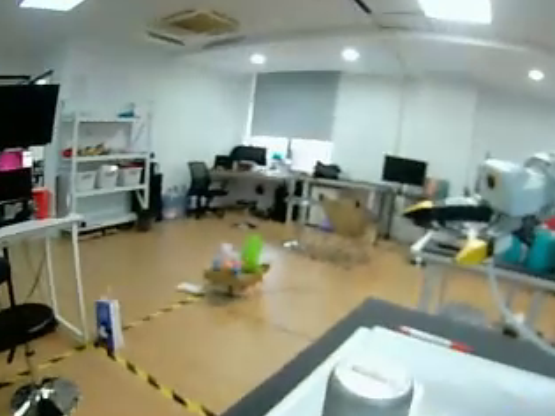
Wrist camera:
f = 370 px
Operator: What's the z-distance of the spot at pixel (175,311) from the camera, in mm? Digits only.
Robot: 2419
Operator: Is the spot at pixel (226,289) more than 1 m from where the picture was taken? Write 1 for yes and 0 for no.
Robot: 1
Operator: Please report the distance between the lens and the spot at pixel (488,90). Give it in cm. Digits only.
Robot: 436
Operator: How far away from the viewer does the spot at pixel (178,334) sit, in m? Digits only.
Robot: 2.11
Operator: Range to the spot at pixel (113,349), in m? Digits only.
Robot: 1.82
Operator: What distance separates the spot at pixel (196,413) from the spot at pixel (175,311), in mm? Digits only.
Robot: 1080
